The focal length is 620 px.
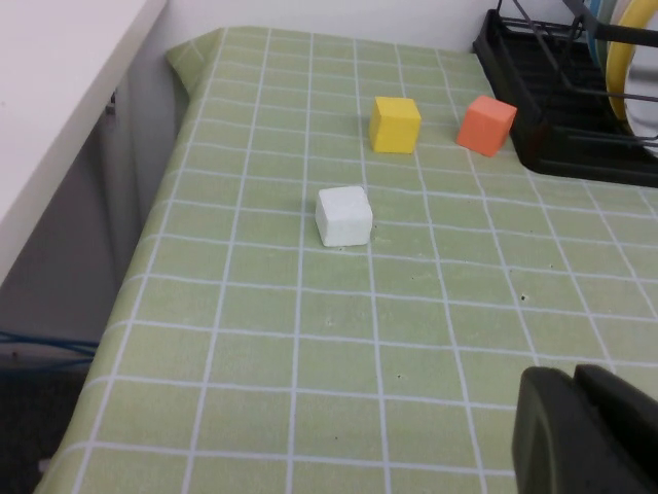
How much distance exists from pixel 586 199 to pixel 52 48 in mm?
493

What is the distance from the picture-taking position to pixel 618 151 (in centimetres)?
56.5

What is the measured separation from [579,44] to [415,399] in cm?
62.8

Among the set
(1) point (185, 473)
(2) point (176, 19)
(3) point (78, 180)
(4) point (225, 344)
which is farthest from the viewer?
(3) point (78, 180)

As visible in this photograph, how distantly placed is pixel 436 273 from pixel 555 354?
9.7 centimetres

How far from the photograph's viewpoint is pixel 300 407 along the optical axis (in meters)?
0.35

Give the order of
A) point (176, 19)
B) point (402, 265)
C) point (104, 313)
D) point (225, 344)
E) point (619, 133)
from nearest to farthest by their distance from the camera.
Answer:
point (225, 344), point (402, 265), point (619, 133), point (176, 19), point (104, 313)

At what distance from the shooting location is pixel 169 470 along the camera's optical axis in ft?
1.02

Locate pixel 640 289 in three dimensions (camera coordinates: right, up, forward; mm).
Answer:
(230, -25, 458)

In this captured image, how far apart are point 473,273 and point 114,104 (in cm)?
56.0

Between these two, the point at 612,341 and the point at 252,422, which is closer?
the point at 252,422

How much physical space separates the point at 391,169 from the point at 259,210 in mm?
135

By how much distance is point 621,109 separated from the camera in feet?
1.89

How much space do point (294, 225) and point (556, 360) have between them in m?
0.21

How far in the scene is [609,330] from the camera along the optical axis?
420mm

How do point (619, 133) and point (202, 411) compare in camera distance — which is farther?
point (619, 133)

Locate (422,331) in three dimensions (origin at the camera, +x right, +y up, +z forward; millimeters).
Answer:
(63, -50, 402)

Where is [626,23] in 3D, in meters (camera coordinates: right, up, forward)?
(0.260, 0.201, 0.540)

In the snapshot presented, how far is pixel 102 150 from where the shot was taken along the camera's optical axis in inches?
34.16

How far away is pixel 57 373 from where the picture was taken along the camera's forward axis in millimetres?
1307

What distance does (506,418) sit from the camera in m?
0.36

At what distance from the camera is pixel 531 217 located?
0.51 metres

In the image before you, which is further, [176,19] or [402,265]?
[176,19]
